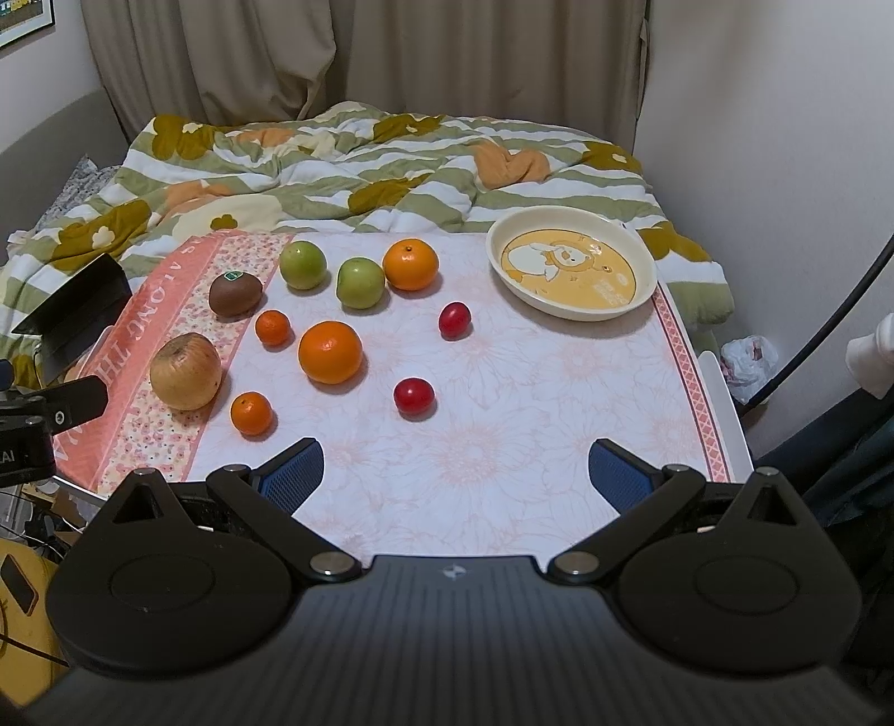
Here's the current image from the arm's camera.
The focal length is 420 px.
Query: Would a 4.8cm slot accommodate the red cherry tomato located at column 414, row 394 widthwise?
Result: Yes
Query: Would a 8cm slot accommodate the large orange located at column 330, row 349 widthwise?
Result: Yes
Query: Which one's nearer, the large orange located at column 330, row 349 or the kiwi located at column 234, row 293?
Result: Looks like the large orange.
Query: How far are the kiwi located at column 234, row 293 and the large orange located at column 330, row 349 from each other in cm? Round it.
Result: Roughly 15cm.
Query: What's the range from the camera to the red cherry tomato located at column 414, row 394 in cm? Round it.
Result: Around 34cm.
